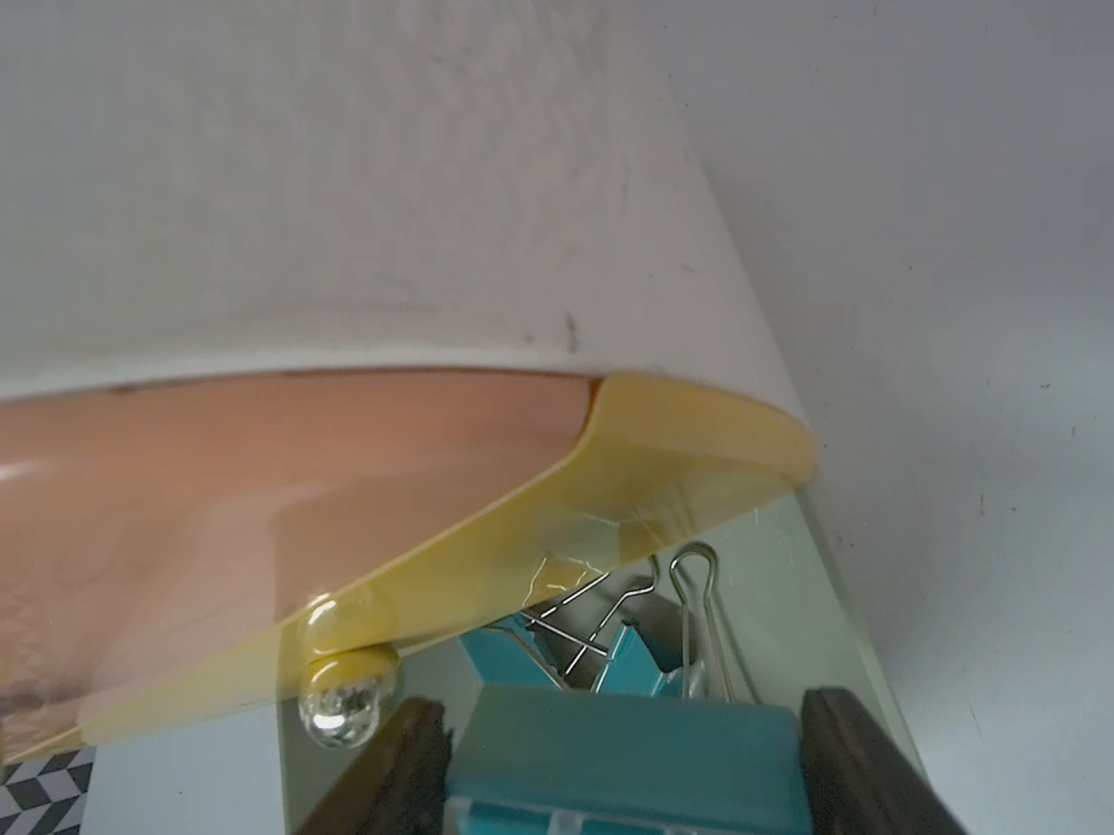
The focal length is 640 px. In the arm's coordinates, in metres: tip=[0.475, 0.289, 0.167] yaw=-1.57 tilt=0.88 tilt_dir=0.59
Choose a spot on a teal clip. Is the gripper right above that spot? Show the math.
Teal clip: pixel (619, 781)
Spot straight below the gripper: (600, 715)
Gap right in the picture ≈ 0.010 m
Gap up in the picture ≈ -0.003 m
Picture right, in the arm's axes = (cos(yaw), sin(yaw)) = (cos(-1.57), sin(-1.57)) = (0.001, -1.000)
Picture up, in the arm's axes = (-sin(yaw), cos(yaw)) = (1.000, 0.001)
Move = gap right * picture right + gap up * picture up = 0.010 * (0.001, -1.000) + (-0.003) * (1.000, 0.001) = (-0.003, -0.010) m
Goal = tip + move = (0.475, 0.289) + (-0.003, -0.010) = (0.472, 0.279) m
Distance to move = sqrt((-0.003)^2 + (-0.010)^2) = 0.010 m
Lined up (within 0.02 m)? 0.010 < 0.02, so yes
